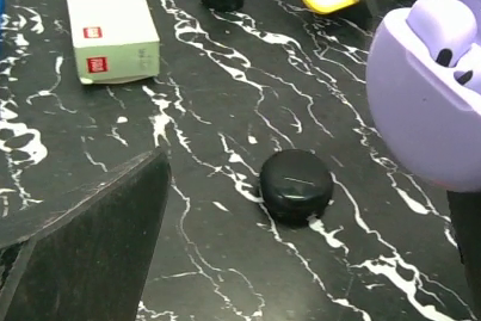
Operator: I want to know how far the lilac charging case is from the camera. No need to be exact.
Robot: The camera is 10 cm from the lilac charging case.
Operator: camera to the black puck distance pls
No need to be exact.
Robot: The black puck sits about 29 cm away.
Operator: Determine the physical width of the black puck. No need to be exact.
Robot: That'd be about 5 cm.
